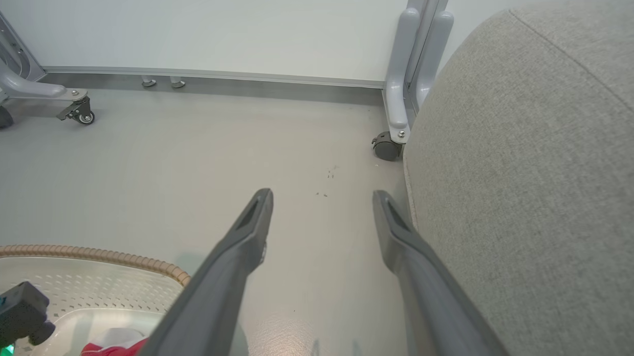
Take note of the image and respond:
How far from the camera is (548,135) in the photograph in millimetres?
150

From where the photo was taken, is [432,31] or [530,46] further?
[432,31]

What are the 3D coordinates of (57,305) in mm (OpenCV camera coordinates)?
(-331, 164, 297)

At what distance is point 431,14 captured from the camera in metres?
0.487

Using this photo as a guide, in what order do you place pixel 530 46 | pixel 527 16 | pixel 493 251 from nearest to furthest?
pixel 493 251 < pixel 530 46 < pixel 527 16

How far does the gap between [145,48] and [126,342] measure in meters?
0.621

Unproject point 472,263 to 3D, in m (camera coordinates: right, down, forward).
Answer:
(0.115, 0.064, 0.186)

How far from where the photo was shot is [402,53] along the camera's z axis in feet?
1.779

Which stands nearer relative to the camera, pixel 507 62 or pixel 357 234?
pixel 507 62

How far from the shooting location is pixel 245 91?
2.269 ft

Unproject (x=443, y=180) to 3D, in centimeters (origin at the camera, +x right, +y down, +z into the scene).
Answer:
(12.3, 0.2, 24.6)

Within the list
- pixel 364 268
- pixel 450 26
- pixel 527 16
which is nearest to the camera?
pixel 527 16

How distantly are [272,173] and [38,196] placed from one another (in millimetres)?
469

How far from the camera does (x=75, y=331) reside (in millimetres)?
313

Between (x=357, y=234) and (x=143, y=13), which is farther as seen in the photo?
(x=143, y=13)

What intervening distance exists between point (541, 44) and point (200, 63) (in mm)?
651

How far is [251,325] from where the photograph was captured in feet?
1.110

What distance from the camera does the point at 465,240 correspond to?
7.84 inches

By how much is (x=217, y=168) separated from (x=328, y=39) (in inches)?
14.51

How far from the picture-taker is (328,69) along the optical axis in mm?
595

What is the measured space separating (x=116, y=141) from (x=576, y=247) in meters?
0.751

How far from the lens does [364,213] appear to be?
453 mm

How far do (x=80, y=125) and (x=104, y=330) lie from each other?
0.543 meters
